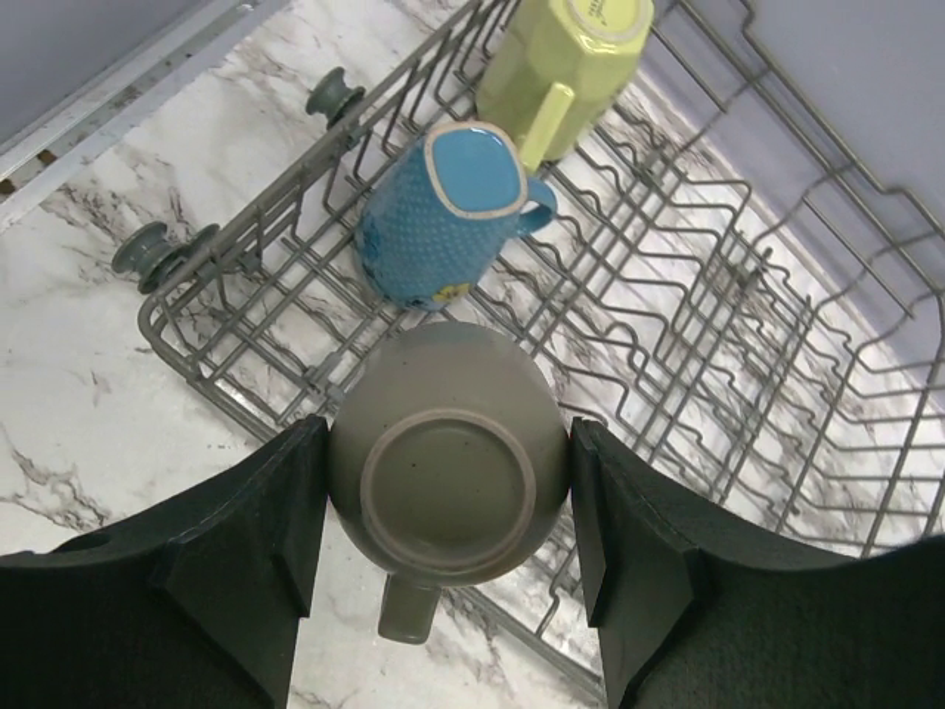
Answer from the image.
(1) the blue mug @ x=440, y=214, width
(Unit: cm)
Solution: around 6.9 cm
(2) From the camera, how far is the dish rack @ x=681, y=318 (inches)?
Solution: around 17.8 in
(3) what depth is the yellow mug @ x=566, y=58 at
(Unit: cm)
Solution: around 31.4 cm
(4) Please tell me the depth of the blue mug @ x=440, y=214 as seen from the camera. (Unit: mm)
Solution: around 268 mm
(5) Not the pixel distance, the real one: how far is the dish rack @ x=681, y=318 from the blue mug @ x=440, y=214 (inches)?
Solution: around 10.1 in
